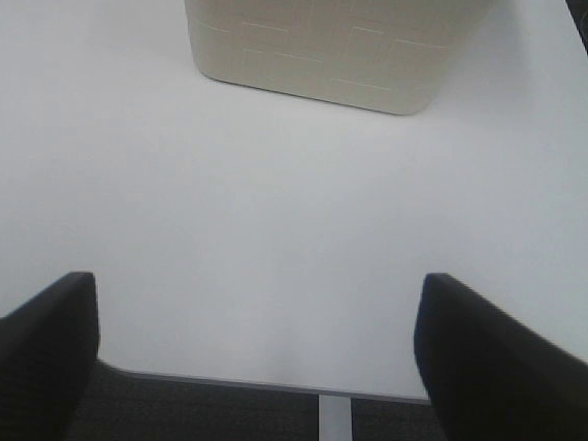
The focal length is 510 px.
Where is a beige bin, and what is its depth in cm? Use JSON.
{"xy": [350, 28], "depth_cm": 31.5}
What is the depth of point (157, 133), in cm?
36.2
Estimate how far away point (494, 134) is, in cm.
38.5
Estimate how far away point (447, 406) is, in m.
0.105
